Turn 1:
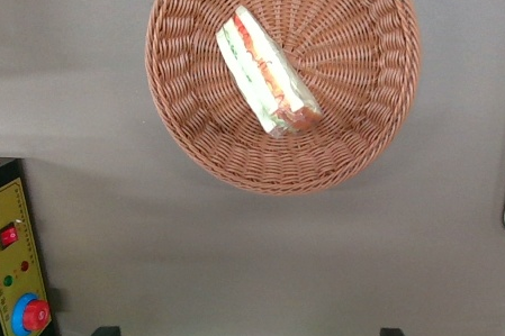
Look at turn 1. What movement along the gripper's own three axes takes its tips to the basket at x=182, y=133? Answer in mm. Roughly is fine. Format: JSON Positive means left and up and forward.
{"left_mm": 105, "up_mm": 65, "forward_mm": 356}
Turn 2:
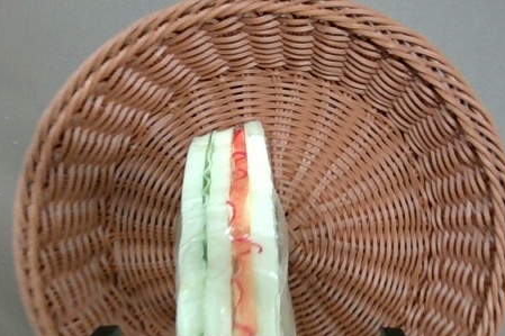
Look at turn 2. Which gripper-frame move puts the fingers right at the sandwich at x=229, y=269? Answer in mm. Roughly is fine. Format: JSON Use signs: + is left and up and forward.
{"left_mm": 14, "up_mm": 10, "forward_mm": 43}
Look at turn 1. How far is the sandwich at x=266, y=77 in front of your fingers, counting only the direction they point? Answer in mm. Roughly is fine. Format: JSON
{"estimate_mm": 288}
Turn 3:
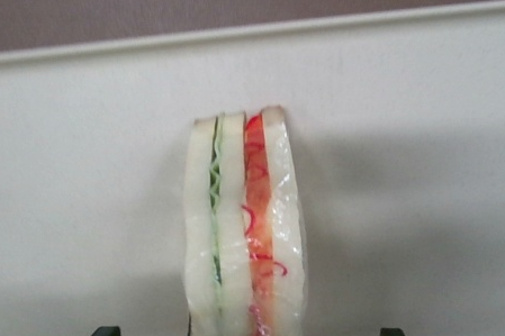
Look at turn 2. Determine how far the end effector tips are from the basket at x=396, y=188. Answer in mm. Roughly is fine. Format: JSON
{"estimate_mm": 163}
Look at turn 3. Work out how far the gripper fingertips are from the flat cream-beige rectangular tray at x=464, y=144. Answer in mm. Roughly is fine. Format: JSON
{"estimate_mm": 148}
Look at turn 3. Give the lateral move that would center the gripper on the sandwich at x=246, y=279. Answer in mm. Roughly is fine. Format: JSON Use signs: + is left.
{"left_mm": 3}
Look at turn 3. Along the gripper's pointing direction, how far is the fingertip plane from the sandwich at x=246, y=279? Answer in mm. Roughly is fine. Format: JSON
{"estimate_mm": 9}
